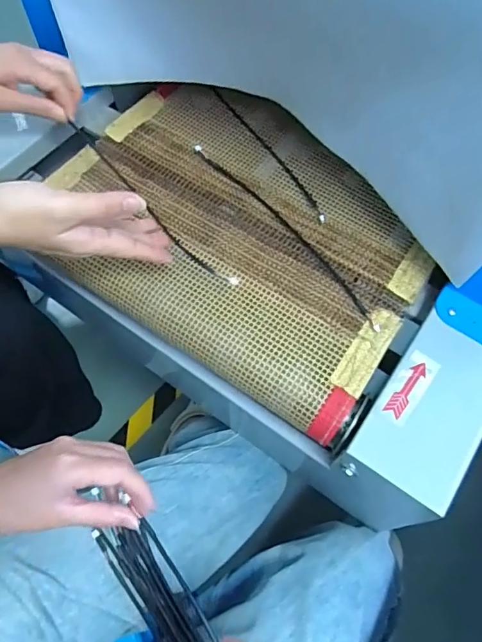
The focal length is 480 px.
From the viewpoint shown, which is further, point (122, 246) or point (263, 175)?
point (263, 175)

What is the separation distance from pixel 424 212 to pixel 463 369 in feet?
0.47

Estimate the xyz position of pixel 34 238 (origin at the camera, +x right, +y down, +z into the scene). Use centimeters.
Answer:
(-15.1, -6.0, 35.1)

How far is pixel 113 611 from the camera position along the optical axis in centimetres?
41.6

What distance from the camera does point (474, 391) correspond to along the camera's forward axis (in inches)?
16.09

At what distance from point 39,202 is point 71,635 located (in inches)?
13.72

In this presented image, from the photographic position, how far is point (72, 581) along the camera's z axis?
40.9 centimetres

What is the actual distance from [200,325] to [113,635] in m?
0.29

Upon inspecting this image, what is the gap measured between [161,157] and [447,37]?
316 mm

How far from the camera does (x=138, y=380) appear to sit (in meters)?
1.03

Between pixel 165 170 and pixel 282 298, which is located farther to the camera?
pixel 165 170

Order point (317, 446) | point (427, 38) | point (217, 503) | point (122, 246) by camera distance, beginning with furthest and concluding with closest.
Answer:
point (217, 503) > point (317, 446) > point (122, 246) > point (427, 38)

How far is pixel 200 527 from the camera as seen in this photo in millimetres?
482

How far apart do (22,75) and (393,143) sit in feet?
1.18

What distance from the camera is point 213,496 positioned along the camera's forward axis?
502mm

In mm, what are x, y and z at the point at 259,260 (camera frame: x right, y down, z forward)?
(19, -60, 478)

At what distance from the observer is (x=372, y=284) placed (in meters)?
0.47

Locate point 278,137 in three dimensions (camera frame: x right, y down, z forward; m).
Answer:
(0.044, -0.214, 0.558)

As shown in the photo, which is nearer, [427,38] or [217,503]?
[427,38]

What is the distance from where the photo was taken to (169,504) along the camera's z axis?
1.577 ft

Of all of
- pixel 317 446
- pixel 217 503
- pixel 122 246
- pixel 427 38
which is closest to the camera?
pixel 427 38

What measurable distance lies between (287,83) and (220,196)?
129mm

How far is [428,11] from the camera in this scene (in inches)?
12.31
